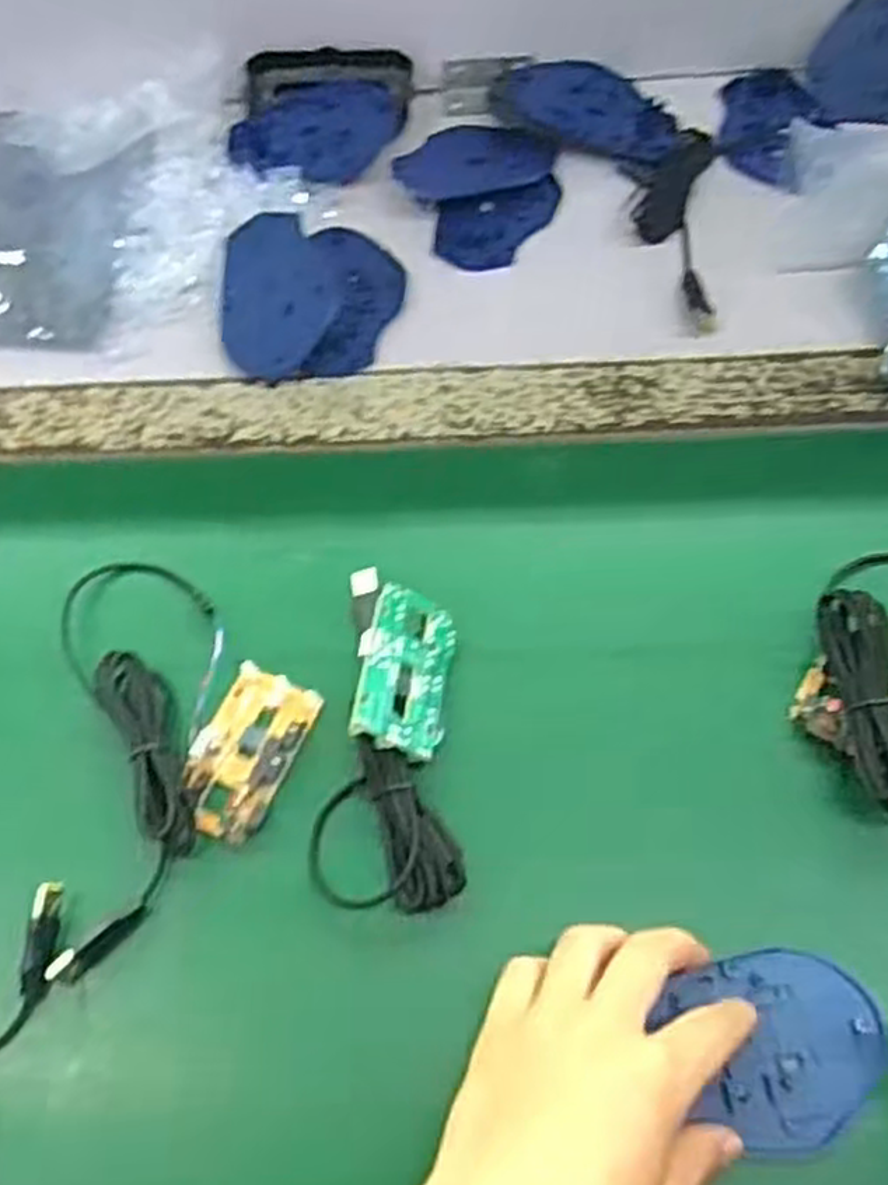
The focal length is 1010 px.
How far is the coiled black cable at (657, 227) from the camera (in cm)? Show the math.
Edges: (699, 130), (697, 332)
True size: about 12.1 cm
Size in the image = sqrt((699 - 697)^2 + (332 - 130)^2) = 202 px
Depth = focal length * true size / size in the image = 1010 * 12.1 / 202 = 60.5 cm
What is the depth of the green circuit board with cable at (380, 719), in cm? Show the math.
Edges: (375, 568), (375, 908)
True size: about 15.4 cm
Size in the image = 908 - 568 = 340 px
Depth = focal length * true size / size in the image = 1010 * 15.4 / 340 = 45.7 cm
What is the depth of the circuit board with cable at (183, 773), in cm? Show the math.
Edges: (89, 570), (73, 984)
True size: about 19.4 cm
Size in the image = sqrt((89 - 73)^2 + (984 - 570)^2) = 414 px
Depth = focal length * true size / size in the image = 1010 * 19.4 / 414 = 47.3 cm
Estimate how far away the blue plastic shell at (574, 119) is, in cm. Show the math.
Edges: (505, 72), (676, 144)
True size: about 11.8 cm
Size in the image = sqrt((676 - 505)^2 + (144 - 72)^2) = 186 px
Depth = focal length * true size / size in the image = 1010 * 11.8 / 186 = 64.1 cm
